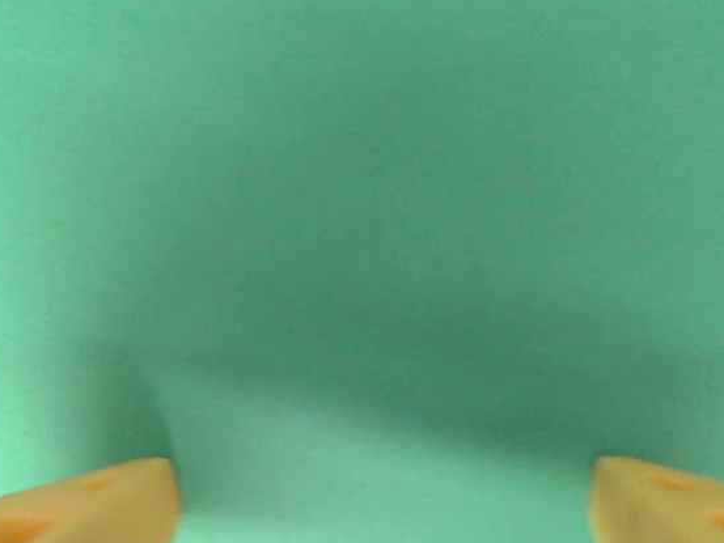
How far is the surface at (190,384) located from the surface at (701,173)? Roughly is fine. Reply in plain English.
Around 3 inches.
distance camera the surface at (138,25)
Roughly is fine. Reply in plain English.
Depth: 3 inches.
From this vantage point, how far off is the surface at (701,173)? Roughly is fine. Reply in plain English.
Approximately 3 inches.
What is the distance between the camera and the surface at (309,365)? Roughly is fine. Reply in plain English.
It's roughly 3 inches from the lens.
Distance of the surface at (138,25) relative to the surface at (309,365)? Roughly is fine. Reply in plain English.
Roughly 2 inches.
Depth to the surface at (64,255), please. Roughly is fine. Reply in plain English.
Its depth is about 3 inches.
